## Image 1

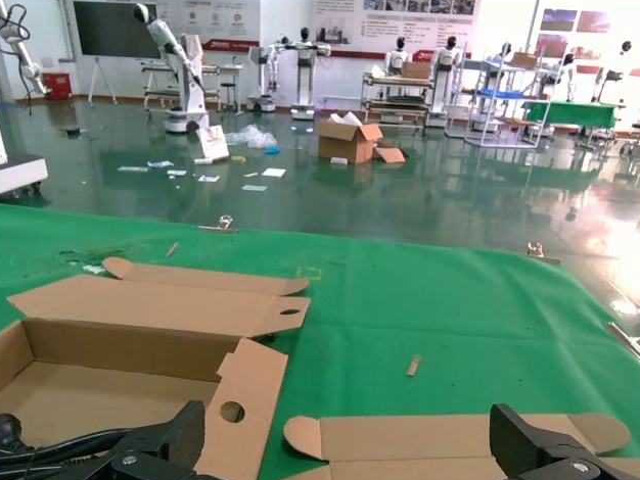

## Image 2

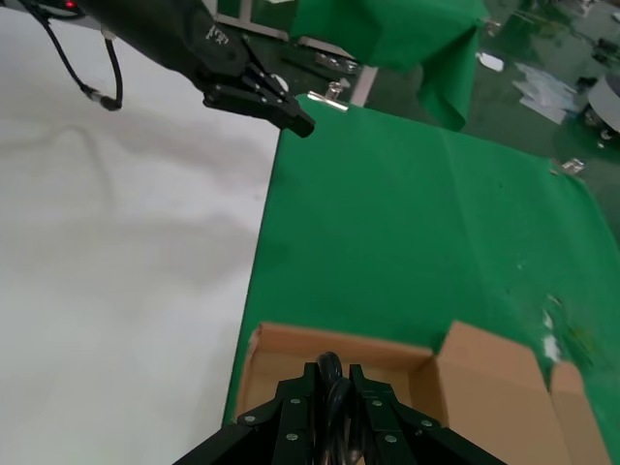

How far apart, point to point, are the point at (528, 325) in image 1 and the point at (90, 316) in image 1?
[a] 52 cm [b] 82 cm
a
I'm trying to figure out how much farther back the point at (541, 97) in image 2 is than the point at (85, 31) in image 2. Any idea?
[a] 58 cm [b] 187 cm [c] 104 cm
b
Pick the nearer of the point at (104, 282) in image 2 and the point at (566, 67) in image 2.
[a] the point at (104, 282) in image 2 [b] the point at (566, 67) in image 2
a
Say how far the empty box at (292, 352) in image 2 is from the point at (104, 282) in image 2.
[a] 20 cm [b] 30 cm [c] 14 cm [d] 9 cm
a
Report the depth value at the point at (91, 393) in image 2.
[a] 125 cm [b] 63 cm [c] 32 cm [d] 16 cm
c
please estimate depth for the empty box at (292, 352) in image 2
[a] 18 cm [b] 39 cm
b
